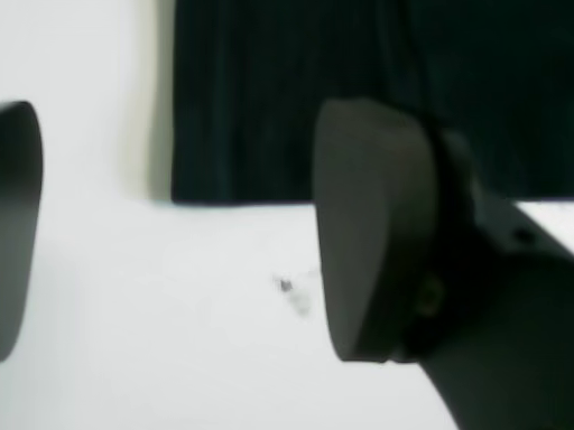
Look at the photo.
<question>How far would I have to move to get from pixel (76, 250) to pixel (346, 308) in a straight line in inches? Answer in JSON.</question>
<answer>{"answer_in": 4.1}</answer>
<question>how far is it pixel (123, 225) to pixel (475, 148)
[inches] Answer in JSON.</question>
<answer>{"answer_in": 4.6}</answer>
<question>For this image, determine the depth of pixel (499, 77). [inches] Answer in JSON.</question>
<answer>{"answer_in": 8.6}</answer>
